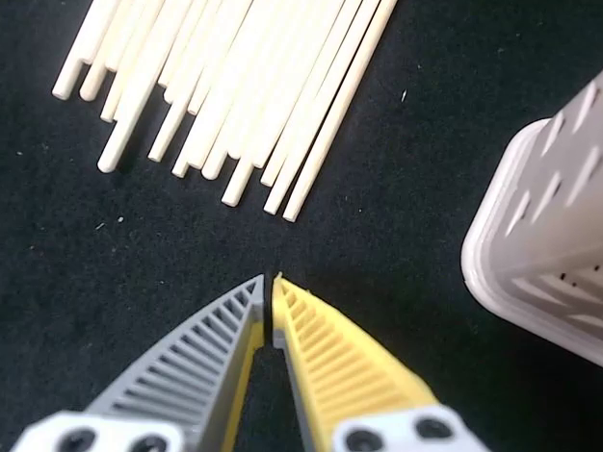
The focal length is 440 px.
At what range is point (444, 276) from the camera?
150 millimetres

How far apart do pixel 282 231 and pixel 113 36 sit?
0.334 ft

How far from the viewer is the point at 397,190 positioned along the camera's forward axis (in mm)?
156

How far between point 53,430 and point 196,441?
0.91 inches

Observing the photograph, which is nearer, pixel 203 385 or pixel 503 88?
pixel 203 385

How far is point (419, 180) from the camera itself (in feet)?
0.52

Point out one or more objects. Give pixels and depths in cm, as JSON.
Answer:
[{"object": "wooden chopsticks", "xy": [233, 83], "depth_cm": 16.4}]

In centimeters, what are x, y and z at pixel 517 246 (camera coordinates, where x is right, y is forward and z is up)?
(5.8, 12.0, -0.6)

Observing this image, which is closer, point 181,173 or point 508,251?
point 508,251

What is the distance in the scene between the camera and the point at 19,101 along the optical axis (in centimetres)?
16.9

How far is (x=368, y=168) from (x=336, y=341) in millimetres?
73

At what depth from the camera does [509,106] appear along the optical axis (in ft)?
0.53

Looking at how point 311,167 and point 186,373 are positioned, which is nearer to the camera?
point 186,373

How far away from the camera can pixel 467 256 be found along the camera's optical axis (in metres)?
0.15

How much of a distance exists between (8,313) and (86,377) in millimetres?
37

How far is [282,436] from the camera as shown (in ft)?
0.47

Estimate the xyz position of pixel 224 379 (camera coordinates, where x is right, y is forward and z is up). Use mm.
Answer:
(-16, 93, -32)

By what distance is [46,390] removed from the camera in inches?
5.79
